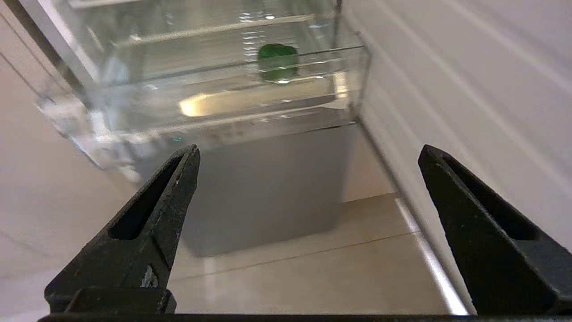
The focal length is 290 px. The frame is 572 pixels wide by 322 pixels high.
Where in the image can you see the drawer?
[233,101]

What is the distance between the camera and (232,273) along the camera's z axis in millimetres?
1175

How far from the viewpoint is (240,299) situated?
1113mm

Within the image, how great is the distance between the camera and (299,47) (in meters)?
0.671

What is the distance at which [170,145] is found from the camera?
464mm
